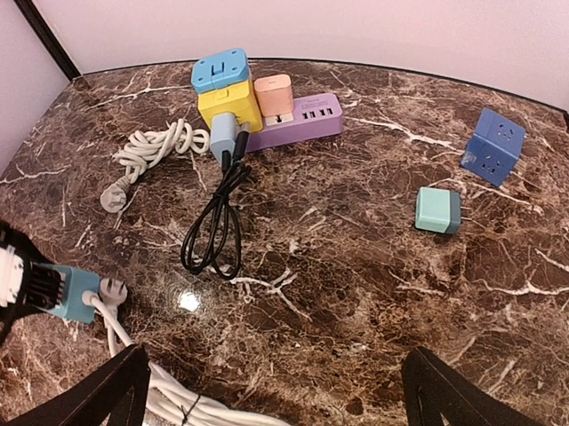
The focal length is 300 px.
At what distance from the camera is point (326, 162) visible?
1.170ft

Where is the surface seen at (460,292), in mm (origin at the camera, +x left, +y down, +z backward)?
(-181, 77, -255)

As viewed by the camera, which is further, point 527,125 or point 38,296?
point 527,125

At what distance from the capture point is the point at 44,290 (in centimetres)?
18.8

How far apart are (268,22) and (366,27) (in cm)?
16.5

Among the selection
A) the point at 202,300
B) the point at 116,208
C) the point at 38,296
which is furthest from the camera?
the point at 116,208

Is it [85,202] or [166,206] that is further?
[85,202]

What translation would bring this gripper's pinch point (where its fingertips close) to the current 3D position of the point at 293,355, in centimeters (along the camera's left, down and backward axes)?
(-1.6, 7.8, -16.5)

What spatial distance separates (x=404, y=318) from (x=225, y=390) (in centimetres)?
18.1

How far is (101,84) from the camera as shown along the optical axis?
579mm

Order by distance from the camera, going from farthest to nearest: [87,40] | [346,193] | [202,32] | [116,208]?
[87,40] > [202,32] > [116,208] > [346,193]

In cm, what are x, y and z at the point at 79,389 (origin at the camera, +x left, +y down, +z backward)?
(5.2, 4.7, -6.0)

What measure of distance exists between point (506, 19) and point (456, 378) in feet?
1.625

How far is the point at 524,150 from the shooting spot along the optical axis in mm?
316

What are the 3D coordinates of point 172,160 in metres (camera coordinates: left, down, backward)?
(0.143, -0.075, -0.404)

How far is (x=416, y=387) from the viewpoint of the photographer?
0.271ft

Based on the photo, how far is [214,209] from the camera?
0.298m

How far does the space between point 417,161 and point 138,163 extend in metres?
0.358

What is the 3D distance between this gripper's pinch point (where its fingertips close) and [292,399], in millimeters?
185

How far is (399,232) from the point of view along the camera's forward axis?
0.298 meters

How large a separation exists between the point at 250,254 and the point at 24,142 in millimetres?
671

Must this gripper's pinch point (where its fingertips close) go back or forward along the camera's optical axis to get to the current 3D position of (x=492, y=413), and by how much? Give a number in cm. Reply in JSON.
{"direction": "back", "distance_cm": 4.4}

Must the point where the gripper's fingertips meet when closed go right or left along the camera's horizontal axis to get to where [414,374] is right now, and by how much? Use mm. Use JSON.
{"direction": "right", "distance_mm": 46}

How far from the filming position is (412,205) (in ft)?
1.017

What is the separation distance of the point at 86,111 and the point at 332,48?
50.6 cm

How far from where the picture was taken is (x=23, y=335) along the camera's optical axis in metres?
0.307

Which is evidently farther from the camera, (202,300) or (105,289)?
(202,300)
